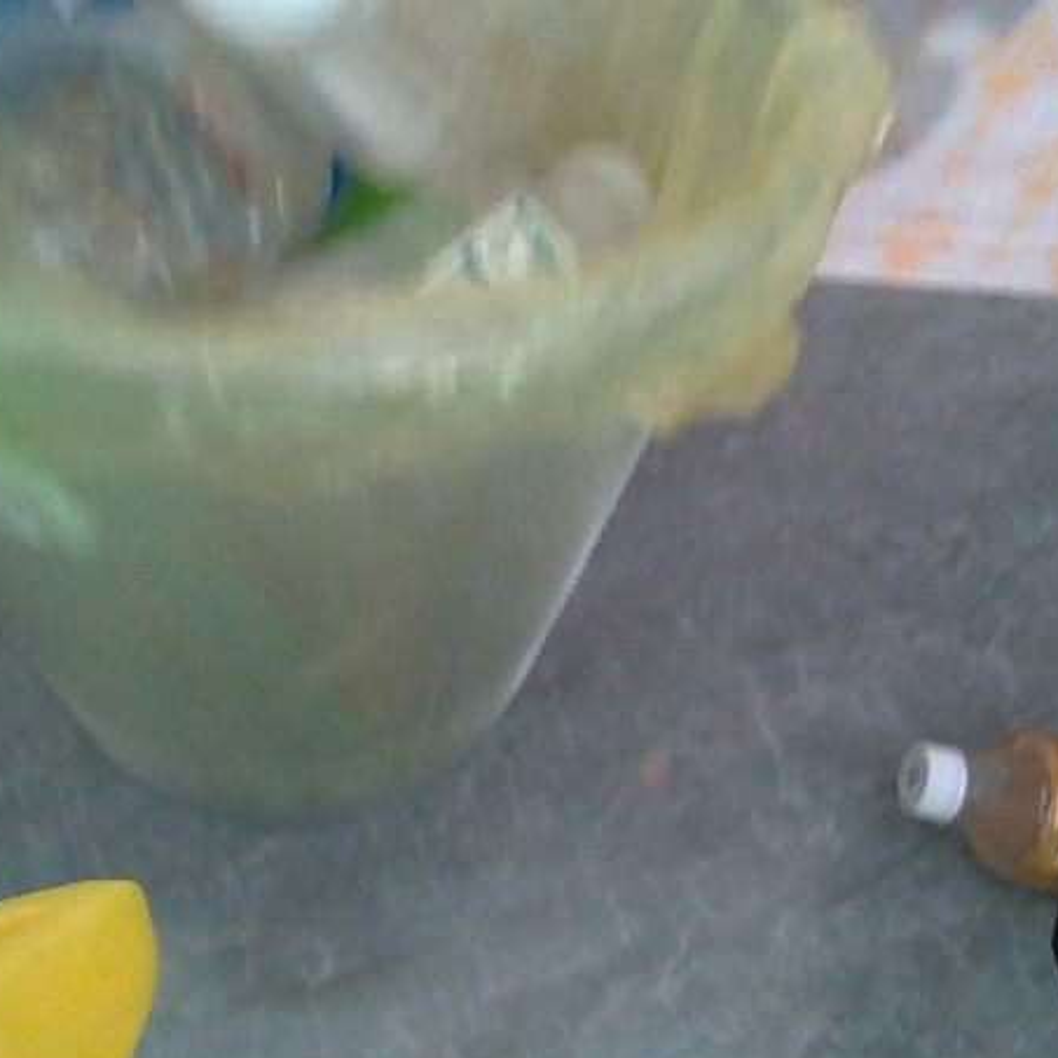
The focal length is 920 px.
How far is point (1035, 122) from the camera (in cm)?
56.8
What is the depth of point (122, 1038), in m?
0.09
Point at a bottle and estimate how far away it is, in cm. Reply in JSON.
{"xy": [1035, 801], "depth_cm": 38.3}
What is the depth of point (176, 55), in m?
0.18
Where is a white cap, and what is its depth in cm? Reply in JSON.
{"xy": [932, 778], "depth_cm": 38.9}
